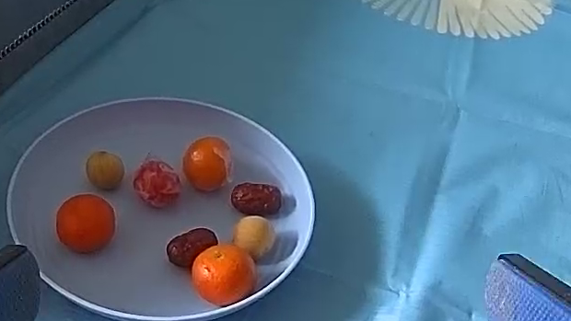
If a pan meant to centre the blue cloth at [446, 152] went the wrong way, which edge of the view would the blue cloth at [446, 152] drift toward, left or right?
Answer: right
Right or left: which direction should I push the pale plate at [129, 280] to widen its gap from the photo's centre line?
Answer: left
